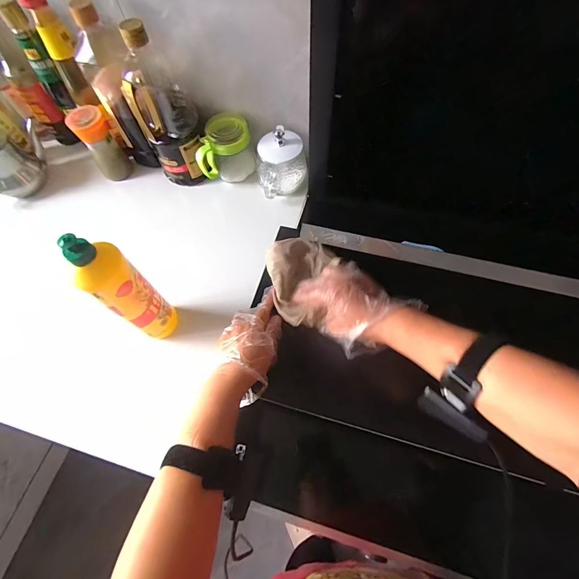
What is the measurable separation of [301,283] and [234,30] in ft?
1.325

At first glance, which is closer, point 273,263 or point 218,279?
point 273,263

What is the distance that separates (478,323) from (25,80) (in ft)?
3.519

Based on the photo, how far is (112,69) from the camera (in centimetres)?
52.5

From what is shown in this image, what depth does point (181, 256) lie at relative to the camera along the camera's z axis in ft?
2.058

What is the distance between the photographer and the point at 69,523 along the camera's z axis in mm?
1253

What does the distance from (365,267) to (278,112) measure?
390 millimetres

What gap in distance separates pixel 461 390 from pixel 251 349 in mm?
227

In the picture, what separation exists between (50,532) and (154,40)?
1.640 meters

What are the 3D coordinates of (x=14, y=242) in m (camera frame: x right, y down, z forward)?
(-0.578, -0.099, 0.671)

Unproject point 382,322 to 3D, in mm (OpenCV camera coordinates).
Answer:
(104, 37, 359)

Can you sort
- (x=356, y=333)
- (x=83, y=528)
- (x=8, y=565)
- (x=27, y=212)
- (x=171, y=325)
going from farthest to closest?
(x=83, y=528)
(x=8, y=565)
(x=27, y=212)
(x=171, y=325)
(x=356, y=333)

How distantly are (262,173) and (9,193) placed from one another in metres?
0.520

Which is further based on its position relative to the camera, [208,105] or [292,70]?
[208,105]

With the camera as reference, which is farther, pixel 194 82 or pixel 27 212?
pixel 27 212

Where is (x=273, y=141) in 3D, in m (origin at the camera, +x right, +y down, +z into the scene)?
(-0.029, -0.268, 0.578)

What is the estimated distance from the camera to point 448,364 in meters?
0.318

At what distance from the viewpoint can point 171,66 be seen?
0.571 meters

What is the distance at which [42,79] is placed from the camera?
604mm

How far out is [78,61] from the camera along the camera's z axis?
51.0 centimetres

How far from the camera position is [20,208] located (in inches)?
26.19

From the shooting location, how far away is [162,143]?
0.586 m

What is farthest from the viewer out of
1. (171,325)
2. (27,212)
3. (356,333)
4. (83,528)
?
(83,528)
